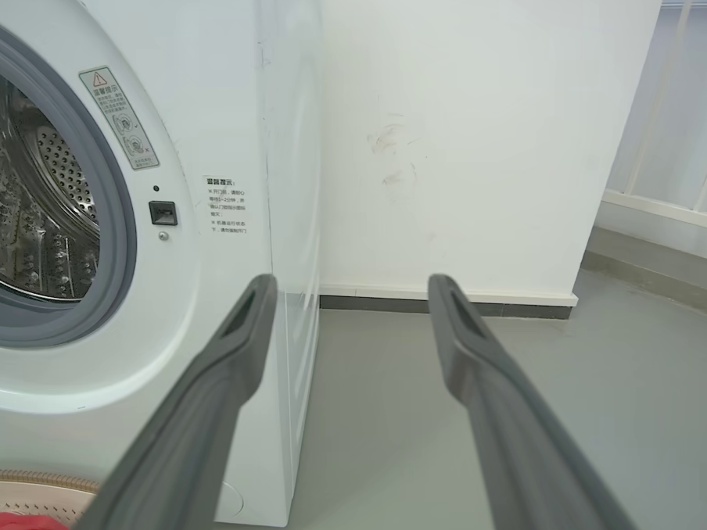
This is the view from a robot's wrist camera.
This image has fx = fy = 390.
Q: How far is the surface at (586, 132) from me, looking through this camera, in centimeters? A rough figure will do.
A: About 86 centimeters from the camera.
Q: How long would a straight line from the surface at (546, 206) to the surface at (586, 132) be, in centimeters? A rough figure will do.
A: Looks like 18 centimeters.
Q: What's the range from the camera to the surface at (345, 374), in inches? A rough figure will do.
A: Approximately 33 inches.
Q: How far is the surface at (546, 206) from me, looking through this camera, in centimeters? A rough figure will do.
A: 93 centimeters.
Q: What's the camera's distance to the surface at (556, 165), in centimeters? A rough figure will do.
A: It's about 89 centimeters away.
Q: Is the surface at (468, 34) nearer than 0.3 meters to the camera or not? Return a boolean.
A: false
